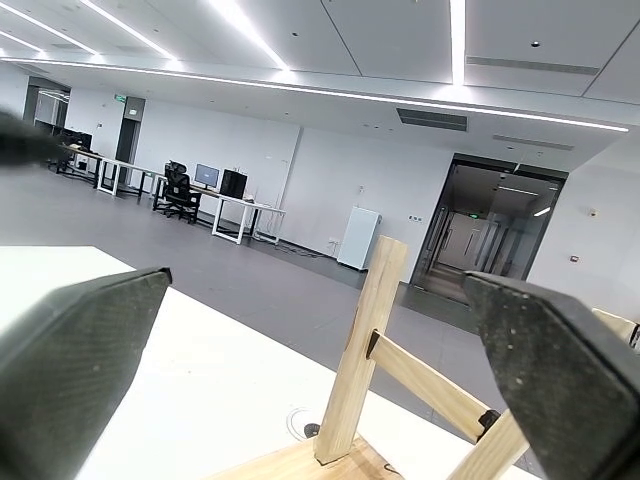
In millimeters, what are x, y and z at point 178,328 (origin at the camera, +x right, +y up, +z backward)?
(-212, -108, -459)

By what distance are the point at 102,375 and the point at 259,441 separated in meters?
0.274

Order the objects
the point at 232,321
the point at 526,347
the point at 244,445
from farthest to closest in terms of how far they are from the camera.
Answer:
the point at 232,321 → the point at 244,445 → the point at 526,347

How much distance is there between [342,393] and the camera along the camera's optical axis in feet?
0.929

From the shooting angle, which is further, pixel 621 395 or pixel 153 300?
pixel 153 300

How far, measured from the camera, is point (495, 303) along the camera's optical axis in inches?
3.06

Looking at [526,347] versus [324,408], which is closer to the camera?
[526,347]

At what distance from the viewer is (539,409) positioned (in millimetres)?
62

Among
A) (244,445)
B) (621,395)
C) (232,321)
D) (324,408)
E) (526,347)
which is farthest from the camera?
(232,321)

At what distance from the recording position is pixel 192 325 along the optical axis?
482 mm

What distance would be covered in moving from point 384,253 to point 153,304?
216 millimetres

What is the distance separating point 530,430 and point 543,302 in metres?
0.028

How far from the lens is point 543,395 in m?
0.062

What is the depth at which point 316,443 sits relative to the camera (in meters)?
0.291

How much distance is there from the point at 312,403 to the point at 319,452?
0.095 meters

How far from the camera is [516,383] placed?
0.070 metres

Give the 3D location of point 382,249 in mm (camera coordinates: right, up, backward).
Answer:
(58, 7, -275)

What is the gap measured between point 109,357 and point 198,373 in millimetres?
342

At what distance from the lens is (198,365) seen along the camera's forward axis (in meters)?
0.386

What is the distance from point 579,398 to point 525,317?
1.8cm

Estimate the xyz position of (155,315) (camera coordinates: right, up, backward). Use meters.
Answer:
(-0.047, -0.017, -0.088)

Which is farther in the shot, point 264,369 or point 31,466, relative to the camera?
point 264,369

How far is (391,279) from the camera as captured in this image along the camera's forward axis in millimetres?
279
